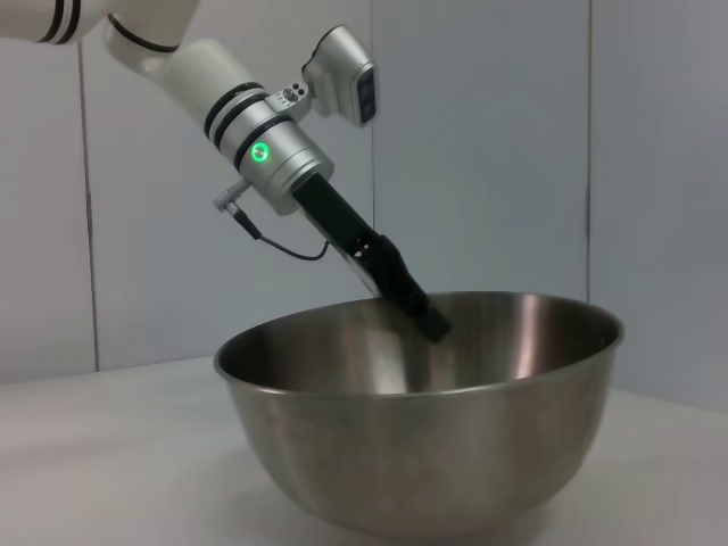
The depth of pixel 711,170 is 58.8cm.
From the viewpoint of this photo, the bowl located at 432,455 is 29.0cm away.
Between the bowl located at 432,455 and pixel 121,243, the distance is 61.5cm.
Relative to pixel 321,476, pixel 121,243 is further back by 49.6cm.
The 3D distance between pixel 711,170 and pixel 395,514 comes to 44.0cm.
Seen from the camera, pixel 362,17 lies at a depth of 96.6cm.
Pixel 395,514 sits 30.6cm from the camera.
Checking pixel 195,352 against pixel 708,90, the one with less depth is pixel 708,90.
